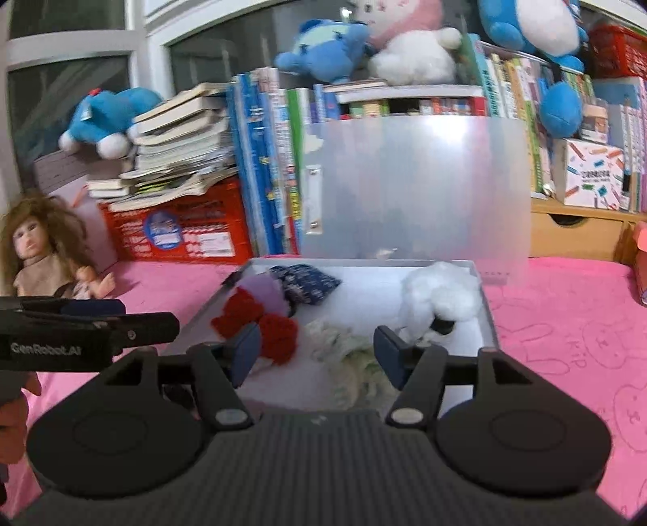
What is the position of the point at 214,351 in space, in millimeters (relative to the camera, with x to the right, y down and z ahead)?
(-33, 30, 89)

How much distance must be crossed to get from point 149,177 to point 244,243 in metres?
0.205

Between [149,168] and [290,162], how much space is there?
25.4 cm

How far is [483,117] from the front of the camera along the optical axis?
12.31 inches

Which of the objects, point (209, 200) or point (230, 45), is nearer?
point (209, 200)

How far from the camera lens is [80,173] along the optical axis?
486 mm

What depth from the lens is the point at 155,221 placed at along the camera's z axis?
509 mm

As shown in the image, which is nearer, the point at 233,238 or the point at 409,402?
the point at 409,402

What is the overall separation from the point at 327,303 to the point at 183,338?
0.544 feet

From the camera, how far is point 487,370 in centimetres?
7.0

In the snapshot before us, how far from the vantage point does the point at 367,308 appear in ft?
1.082

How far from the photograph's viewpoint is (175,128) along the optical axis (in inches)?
16.13

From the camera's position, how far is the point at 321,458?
0.146ft

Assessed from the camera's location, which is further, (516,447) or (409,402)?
(409,402)

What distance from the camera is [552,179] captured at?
0.356 m

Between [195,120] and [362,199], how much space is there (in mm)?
275

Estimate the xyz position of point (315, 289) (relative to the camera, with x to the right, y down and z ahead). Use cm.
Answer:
(-0.5, 3.6, 34.0)
